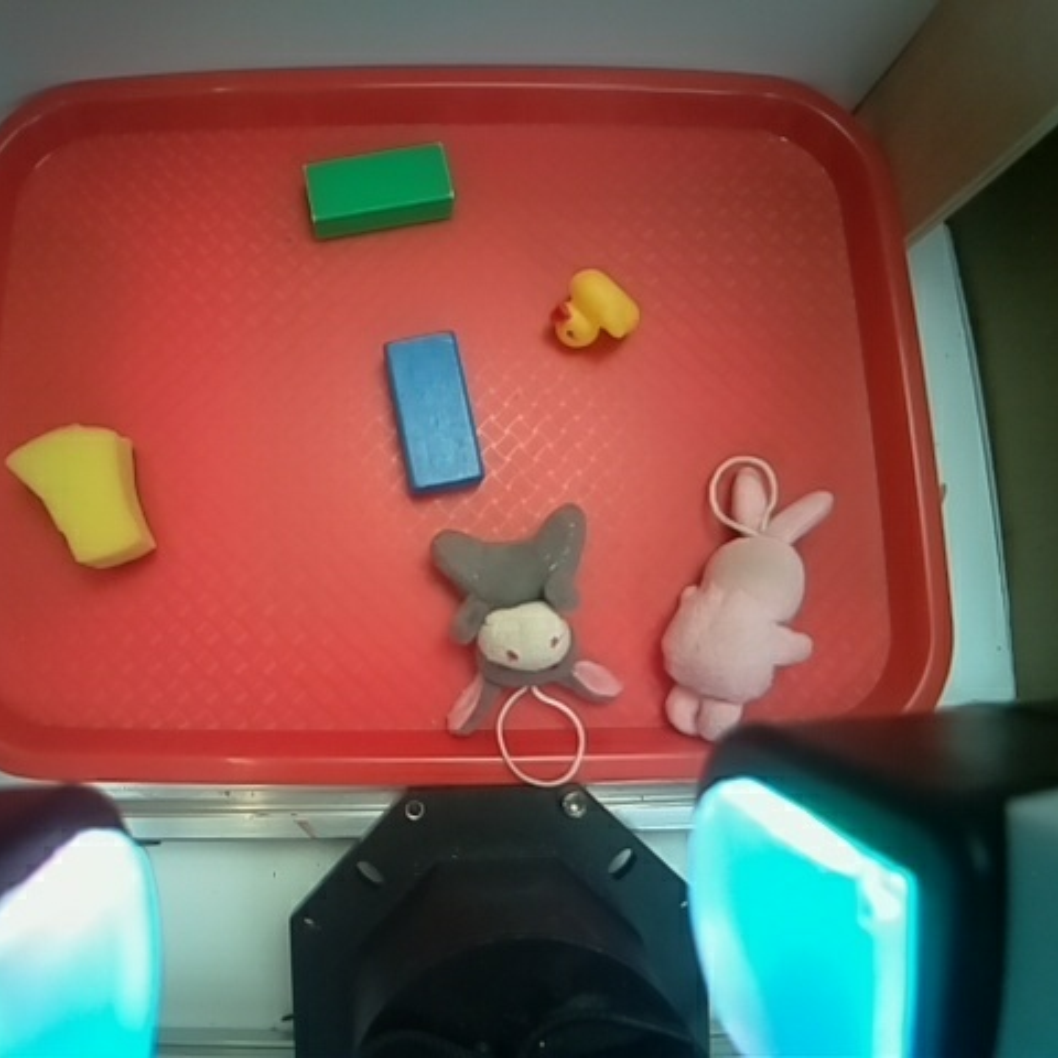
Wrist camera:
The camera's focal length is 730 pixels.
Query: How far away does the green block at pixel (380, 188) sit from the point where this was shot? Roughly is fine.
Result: about 32 centimetres
